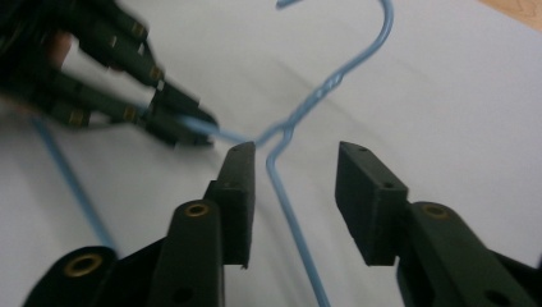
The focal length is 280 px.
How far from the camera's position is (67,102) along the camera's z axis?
127 mm

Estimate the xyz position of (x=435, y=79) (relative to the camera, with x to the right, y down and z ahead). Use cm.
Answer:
(12.1, -5.4, 20.4)

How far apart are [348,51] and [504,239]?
0.521ft

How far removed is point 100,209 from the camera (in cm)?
16.7

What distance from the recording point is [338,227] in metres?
0.16

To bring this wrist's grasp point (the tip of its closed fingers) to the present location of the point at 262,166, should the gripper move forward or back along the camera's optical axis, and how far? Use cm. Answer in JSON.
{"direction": "forward", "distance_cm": 6.4}

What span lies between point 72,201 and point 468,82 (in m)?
0.28

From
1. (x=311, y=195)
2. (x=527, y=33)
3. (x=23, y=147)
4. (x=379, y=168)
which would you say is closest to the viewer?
(x=379, y=168)

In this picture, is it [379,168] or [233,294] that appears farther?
[233,294]

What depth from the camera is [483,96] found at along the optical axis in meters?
0.20

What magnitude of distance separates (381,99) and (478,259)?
0.16 metres

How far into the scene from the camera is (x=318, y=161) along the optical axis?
17.7cm

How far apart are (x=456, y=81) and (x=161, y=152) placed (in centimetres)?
21.6

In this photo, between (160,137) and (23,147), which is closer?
(160,137)

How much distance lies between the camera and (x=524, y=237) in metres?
0.15

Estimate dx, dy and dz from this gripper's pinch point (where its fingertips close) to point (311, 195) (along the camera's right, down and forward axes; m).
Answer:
(0.016, 0.019, 0.054)

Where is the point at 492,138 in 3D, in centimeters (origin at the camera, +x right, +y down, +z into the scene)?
(14.5, -0.9, 18.0)

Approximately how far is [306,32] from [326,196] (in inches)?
5.54

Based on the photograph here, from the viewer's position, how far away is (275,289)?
145mm

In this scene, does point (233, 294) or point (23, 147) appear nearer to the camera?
point (233, 294)

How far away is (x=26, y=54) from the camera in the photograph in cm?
11.8

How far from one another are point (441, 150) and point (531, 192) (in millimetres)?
53

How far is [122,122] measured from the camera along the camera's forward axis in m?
0.14

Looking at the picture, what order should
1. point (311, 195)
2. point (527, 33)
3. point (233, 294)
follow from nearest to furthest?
1. point (233, 294)
2. point (311, 195)
3. point (527, 33)

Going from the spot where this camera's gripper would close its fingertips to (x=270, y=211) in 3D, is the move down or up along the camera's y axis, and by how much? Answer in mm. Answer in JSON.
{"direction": "down", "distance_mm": 28}

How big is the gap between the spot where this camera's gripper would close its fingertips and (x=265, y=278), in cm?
7.0

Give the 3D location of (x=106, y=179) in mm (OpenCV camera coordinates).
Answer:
(-104, 17, 175)
